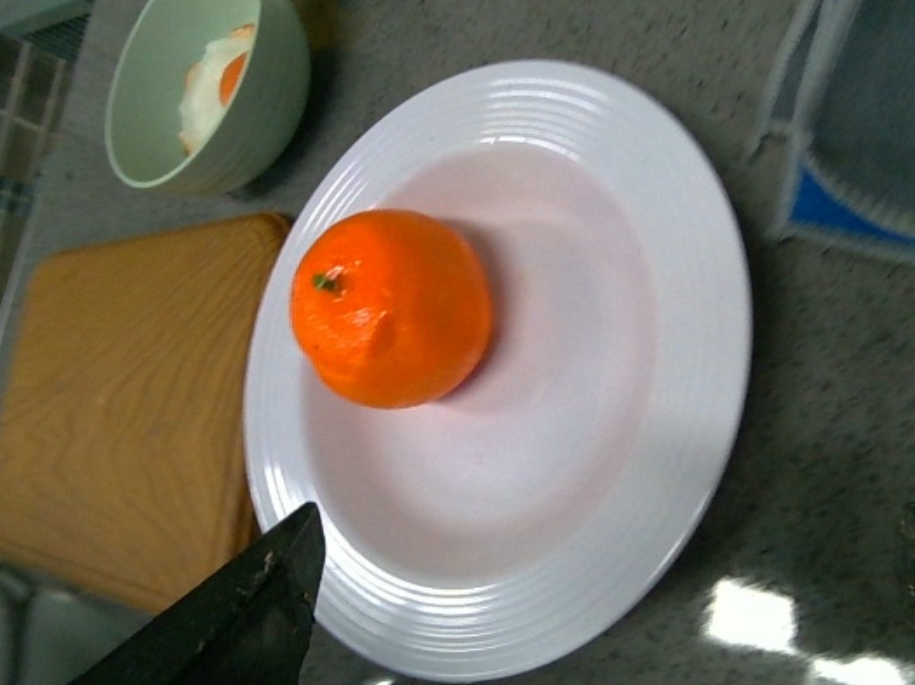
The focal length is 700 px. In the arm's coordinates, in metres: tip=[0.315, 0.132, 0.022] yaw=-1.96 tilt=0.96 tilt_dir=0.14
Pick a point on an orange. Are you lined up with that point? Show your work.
Orange: pixel (392, 308)
Going straight down, the gripper lands at: (814, 541)
Offset right in the image ≈ -0.113 m
Offset up in the image ≈ 0.073 m
Image right, in the arm's axes = (cos(yaw), sin(yaw)) = (cos(-1.96), sin(-1.96)) = (-0.379, -0.925)
Image up, in the arm's axes = (-sin(yaw), cos(yaw)) = (0.925, -0.379)
Move = offset right * image right + offset up * image up = -0.113 * (-0.379, -0.925) + 0.073 * (0.925, -0.379) = (0.110, 0.077) m
Target = tip + move = (0.315, 0.132) + (0.110, 0.077) = (0.425, 0.209) m
Distance to move = sqrt(0.110^2 + 0.077^2) = 0.134 m
Lined up (within 0.02 m)? 0.134 >= 0.02, so no
